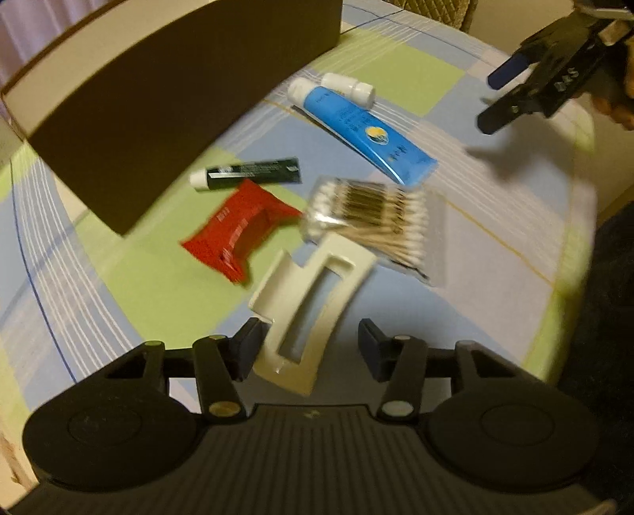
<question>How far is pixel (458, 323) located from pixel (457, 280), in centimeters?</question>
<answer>Roughly 3.0 cm.</answer>
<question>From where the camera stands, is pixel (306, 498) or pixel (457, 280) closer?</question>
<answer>Pixel (306, 498).</answer>
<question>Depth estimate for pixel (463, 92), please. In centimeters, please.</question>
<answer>Roughly 27.5 cm.</answer>
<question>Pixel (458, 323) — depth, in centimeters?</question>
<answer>Roughly 16.9 cm.</answer>
